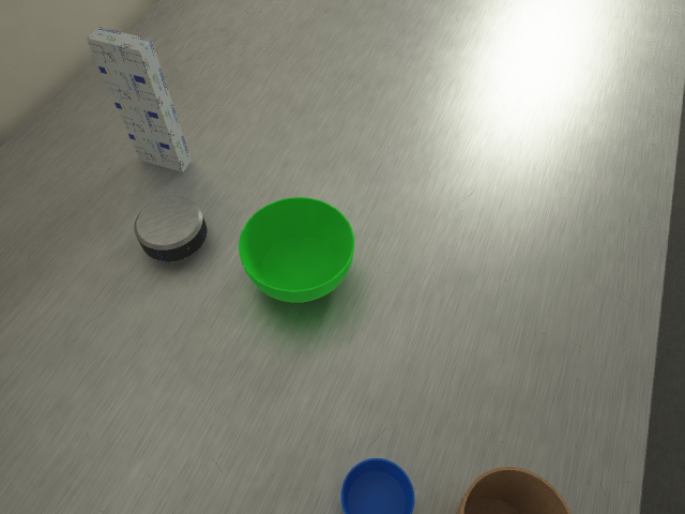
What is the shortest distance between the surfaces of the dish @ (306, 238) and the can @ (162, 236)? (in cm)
about 6.5 centimeters
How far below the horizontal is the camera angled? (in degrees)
about 56 deg
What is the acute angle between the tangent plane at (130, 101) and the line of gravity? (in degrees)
about 0 deg
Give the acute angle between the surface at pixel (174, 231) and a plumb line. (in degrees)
about 90 deg
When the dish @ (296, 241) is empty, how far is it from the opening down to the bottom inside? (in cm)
about 5.3 centimeters
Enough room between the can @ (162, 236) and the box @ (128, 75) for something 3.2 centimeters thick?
yes
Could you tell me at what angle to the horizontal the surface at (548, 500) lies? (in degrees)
about 86 deg
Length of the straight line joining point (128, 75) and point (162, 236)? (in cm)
about 19.4 centimeters
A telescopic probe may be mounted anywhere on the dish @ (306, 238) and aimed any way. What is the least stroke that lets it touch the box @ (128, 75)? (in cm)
about 17.0 centimeters
